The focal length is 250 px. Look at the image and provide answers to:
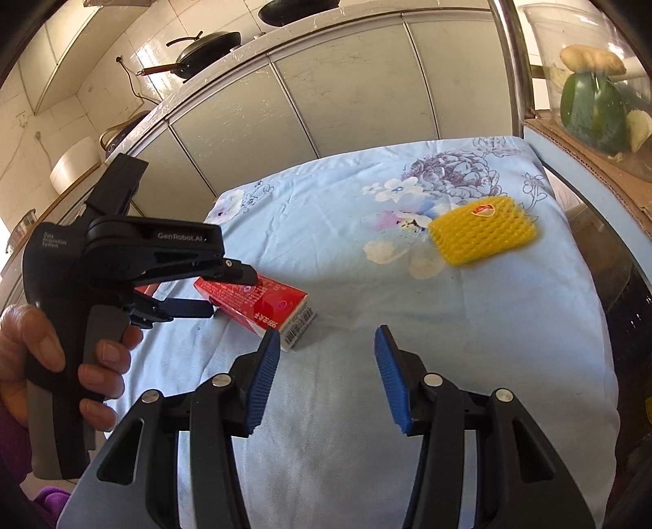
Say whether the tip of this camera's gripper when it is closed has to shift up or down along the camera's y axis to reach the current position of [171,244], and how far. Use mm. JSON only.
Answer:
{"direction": "up", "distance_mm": 50}

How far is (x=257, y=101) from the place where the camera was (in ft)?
1.94

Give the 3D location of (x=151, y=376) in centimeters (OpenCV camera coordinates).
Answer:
(-19.2, 11.8, 20.6)

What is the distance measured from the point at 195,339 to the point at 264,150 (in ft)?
2.19

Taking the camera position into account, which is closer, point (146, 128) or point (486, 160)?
point (486, 160)

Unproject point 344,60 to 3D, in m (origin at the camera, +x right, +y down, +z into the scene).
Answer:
(0.048, -0.569, 0.510)

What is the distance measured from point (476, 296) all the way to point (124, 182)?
25.1 centimetres

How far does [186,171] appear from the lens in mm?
742

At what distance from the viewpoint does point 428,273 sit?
0.576ft

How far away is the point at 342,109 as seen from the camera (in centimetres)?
62.1

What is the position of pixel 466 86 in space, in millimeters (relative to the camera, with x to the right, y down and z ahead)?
(424, -556, 525)

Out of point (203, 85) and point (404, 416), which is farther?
point (203, 85)

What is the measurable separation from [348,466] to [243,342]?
132 mm

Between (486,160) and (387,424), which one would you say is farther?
(486,160)

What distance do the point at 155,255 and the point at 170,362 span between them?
159 mm

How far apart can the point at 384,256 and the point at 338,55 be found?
642 mm

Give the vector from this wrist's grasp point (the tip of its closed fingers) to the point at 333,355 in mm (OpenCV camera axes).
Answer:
(3, 22, 33)

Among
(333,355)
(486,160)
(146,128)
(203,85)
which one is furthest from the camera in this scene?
(146,128)

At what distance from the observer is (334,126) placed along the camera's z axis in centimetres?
66.2

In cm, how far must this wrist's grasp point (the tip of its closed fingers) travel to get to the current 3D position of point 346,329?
4.5

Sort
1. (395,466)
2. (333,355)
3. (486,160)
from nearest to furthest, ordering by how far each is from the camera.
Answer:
(395,466) → (333,355) → (486,160)

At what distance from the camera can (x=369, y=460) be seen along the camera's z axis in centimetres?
10.6

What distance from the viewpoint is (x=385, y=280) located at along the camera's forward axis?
18.8cm

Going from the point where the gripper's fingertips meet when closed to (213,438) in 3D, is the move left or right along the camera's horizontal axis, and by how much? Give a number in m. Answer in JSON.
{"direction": "left", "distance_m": 0.032}

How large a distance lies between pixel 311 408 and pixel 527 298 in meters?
0.16

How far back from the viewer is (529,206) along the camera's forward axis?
16.3 centimetres

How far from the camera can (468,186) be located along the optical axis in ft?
0.72
